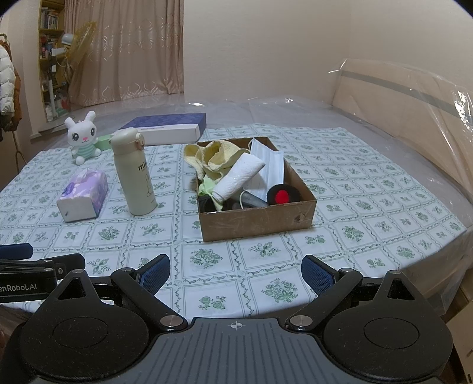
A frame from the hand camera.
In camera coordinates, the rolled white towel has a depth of 0.414 m.
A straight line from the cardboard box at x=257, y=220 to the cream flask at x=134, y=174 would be 0.250 m long.
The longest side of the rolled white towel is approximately 0.117 m.
